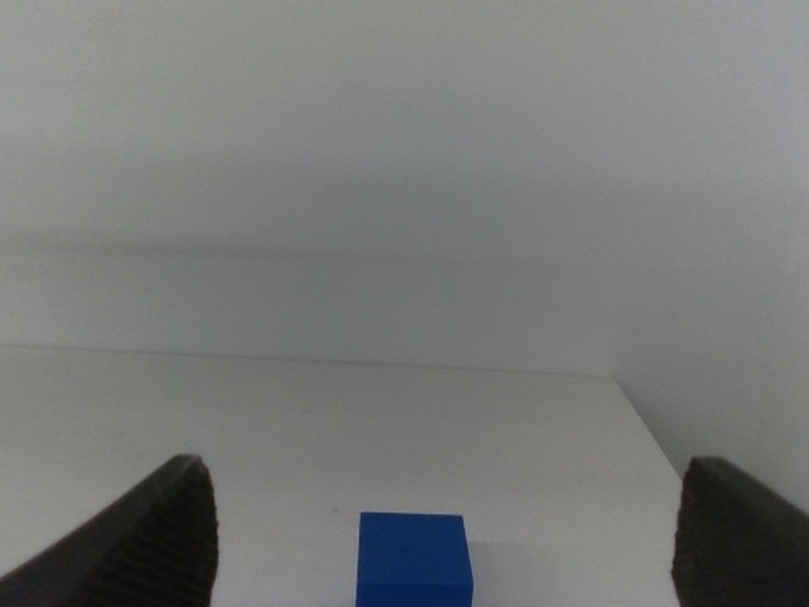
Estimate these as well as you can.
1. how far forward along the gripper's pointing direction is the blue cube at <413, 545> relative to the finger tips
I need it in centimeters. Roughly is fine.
19
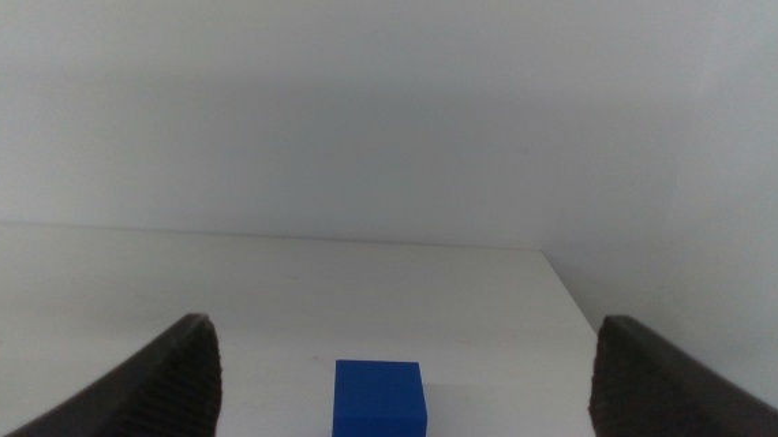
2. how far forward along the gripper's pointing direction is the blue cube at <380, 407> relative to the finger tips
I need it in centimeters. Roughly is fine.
17
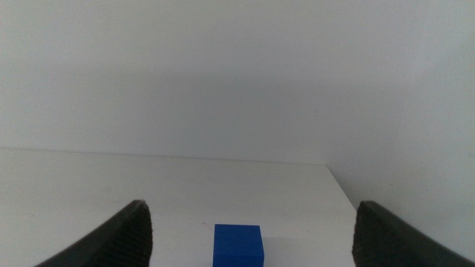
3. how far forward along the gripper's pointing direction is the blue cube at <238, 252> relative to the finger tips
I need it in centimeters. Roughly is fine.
17
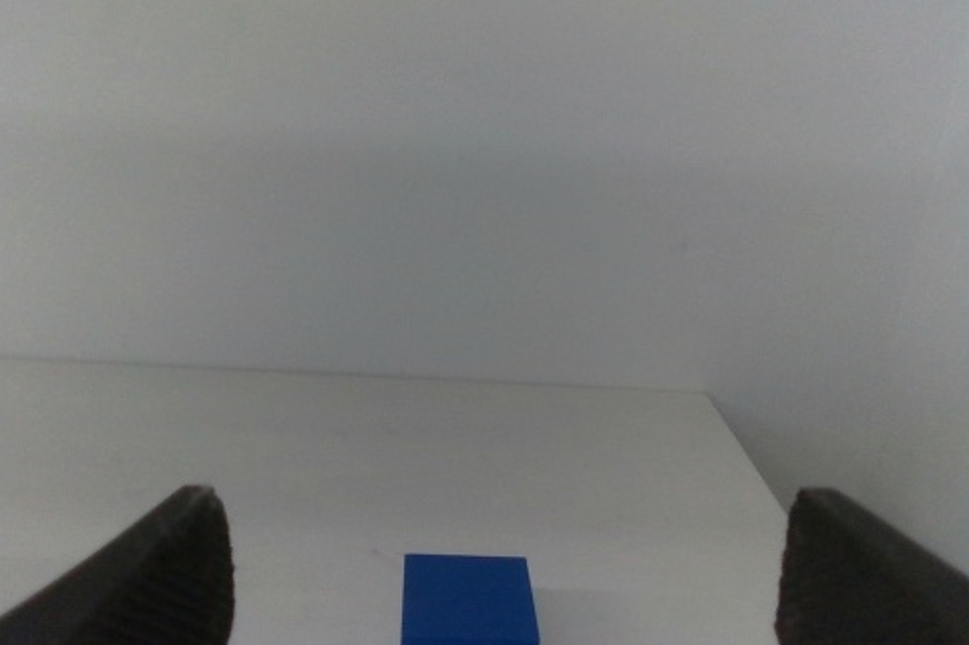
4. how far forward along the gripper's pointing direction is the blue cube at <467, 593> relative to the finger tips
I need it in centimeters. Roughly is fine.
19
